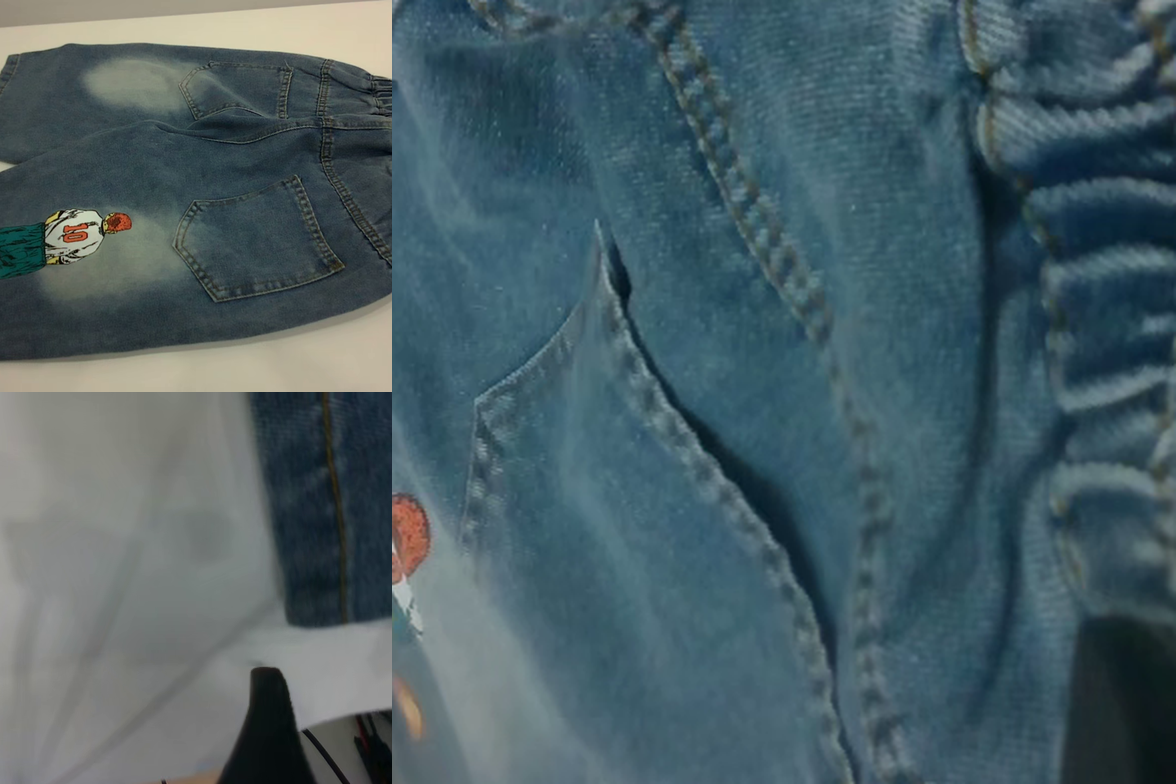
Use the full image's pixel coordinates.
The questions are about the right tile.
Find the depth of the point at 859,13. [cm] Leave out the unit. 13.9
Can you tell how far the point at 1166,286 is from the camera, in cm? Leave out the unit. 11.9
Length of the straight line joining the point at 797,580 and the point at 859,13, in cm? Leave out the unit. 10.0
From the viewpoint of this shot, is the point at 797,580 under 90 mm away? No.
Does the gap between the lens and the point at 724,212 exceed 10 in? No.
